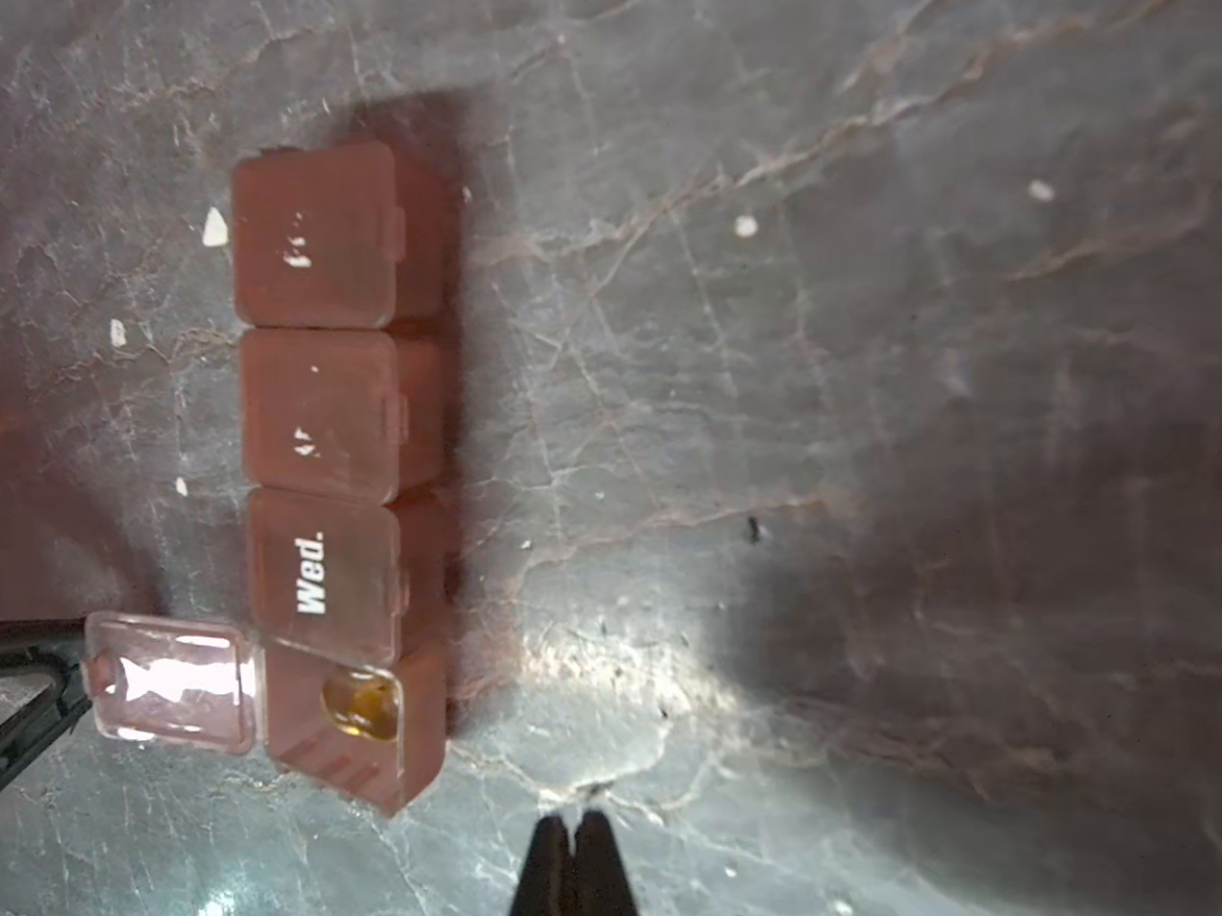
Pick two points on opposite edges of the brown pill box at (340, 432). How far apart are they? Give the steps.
Physical span ≈ 2.7 cm
Edges: (339, 496), (343, 331)
Apparent span = √((343 - 339)² + (496 - 331)²) = 165 px
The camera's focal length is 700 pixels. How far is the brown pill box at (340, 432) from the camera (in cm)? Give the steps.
Depth = focal length × physical span / apparent span = 700 × 2.7 / 165 = 11.5 cm
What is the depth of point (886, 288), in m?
0.10
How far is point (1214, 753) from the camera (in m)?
0.09
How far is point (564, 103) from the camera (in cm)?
12.2
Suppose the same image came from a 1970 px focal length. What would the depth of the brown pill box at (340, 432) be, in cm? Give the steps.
Depth = focal length × physical span / apparent span = 1970 × 2.7 / 165 = 32.2 cm
